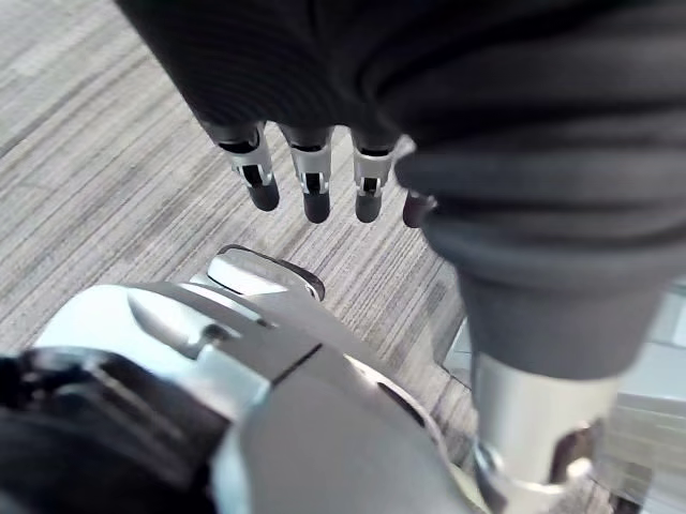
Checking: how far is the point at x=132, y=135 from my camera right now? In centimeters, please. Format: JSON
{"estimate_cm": 53.9}
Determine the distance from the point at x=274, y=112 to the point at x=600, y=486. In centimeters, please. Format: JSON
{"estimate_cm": 92.5}
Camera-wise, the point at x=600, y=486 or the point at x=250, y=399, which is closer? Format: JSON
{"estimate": "point at x=250, y=399"}
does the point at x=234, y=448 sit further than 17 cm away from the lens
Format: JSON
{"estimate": false}
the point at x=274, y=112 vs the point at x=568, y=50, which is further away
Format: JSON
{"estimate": "point at x=274, y=112"}
